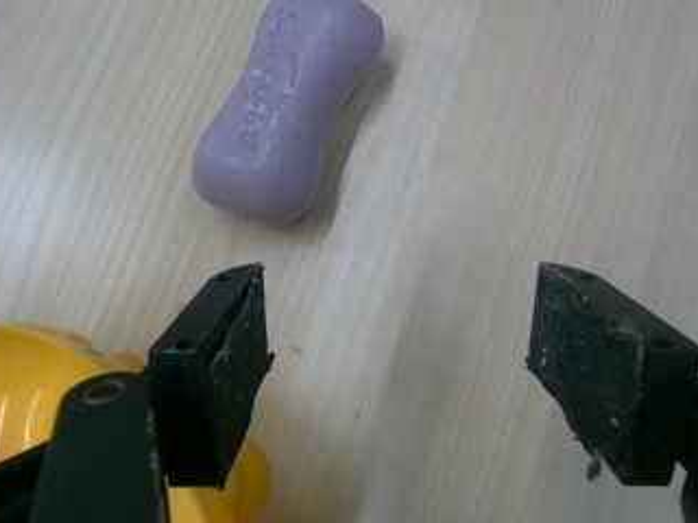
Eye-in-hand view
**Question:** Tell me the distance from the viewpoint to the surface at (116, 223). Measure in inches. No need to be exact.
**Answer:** 8 inches

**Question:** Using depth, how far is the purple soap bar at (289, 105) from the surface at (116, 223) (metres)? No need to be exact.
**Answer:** 0.10 metres

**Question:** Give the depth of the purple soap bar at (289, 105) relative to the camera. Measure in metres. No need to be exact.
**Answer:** 0.17 metres

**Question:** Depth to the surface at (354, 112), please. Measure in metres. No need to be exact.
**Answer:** 0.20 metres

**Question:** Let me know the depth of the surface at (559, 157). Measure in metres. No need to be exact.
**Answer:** 0.17 metres

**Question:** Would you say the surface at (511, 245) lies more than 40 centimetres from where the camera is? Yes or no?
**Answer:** No

